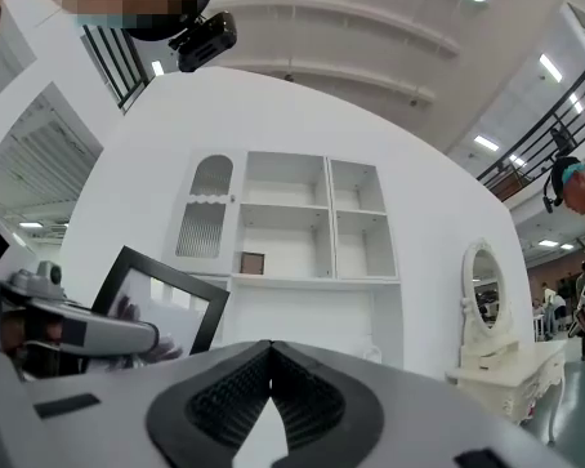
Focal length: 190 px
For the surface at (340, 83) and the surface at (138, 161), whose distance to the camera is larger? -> surface at (340, 83)
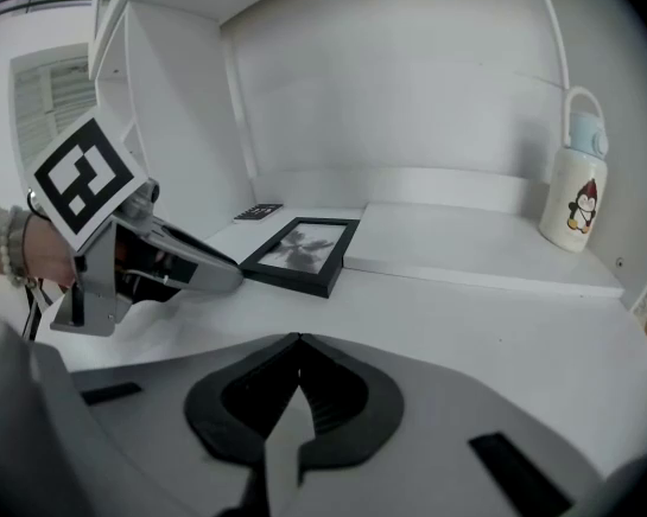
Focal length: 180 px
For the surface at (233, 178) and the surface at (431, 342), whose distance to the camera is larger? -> surface at (233, 178)
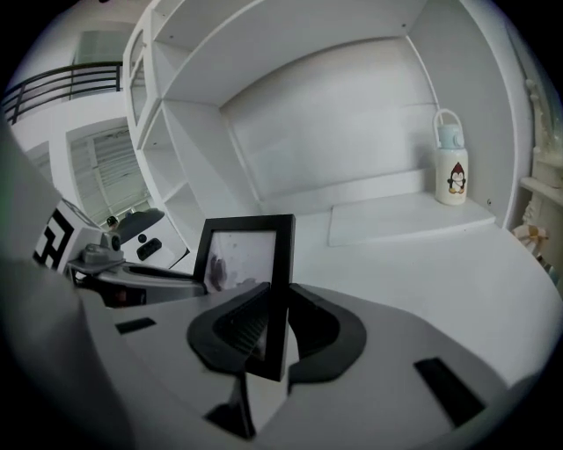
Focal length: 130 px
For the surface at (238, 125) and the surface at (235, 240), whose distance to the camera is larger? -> surface at (238, 125)
